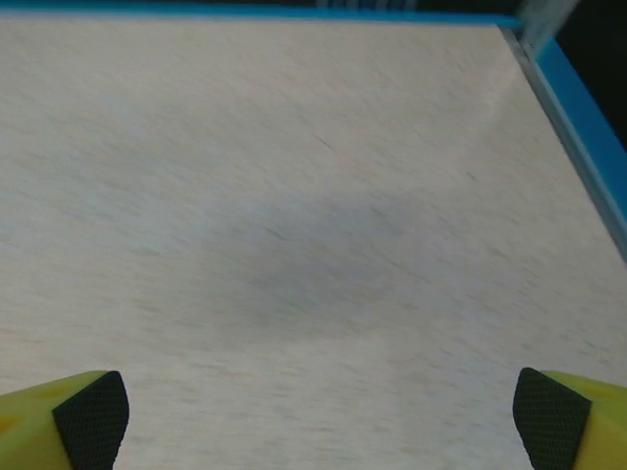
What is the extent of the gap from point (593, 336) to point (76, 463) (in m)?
0.355

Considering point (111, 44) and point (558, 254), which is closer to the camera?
point (558, 254)

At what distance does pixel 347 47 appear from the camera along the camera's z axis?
1.460ft

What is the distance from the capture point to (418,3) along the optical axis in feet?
1.613

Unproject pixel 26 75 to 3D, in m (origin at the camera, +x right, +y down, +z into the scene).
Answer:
(-0.262, -0.146, 0.372)

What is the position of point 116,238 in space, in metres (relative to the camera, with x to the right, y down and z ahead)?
(-0.148, 0.003, 0.306)

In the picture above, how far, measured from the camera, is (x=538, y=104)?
0.438m

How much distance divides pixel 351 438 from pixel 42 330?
0.704 feet

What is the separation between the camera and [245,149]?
0.361 meters

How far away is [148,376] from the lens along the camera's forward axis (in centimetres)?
26.2

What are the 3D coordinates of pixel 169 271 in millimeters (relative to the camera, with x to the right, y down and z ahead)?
(-105, 26, 299)

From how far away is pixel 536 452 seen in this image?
0.278 feet

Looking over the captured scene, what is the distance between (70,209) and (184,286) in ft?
0.366

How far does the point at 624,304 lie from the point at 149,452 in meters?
0.371

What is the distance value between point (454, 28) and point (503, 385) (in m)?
0.409

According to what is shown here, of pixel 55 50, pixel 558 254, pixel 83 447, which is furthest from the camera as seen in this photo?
pixel 55 50

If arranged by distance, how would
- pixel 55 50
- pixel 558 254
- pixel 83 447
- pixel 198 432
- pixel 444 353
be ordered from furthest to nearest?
pixel 55 50, pixel 558 254, pixel 444 353, pixel 198 432, pixel 83 447

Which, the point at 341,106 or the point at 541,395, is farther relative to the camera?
the point at 341,106

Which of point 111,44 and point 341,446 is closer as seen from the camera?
point 341,446

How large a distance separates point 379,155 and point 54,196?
273mm

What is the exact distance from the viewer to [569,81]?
468 millimetres

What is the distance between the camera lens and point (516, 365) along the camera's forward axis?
0.294 meters

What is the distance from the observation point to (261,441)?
25.2cm
